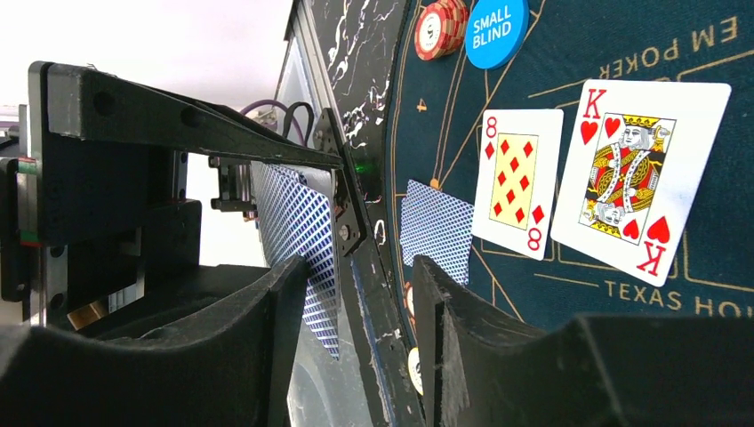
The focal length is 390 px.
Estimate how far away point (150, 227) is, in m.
0.180
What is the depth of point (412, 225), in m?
0.348
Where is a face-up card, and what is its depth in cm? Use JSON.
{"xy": [647, 122], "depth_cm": 17.1}
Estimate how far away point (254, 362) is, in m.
0.080
